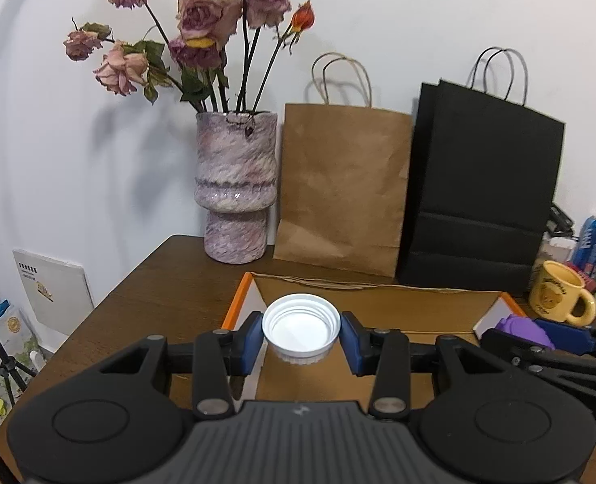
Measure the straight-line distance from the wooden table @ (163, 282) to pixel (187, 380). [cm] Just the number.
Answer:
19.5
Okay, the wooden table @ (163, 282) versus pixel (108, 253): which one's closer to the camera?
Answer:
wooden table @ (163, 282)
Is pixel (187, 380) out past 10 cm from the camera? Return a boolean.
Answer:
True
How far apart, point to point, are pixel (303, 322) and pixel (98, 106)? [cm] Just the number.
Answer:
65.9
Am I right that pixel (98, 106) is closer to the camera than pixel (110, 366), or not? Return a boolean.
Answer:
False
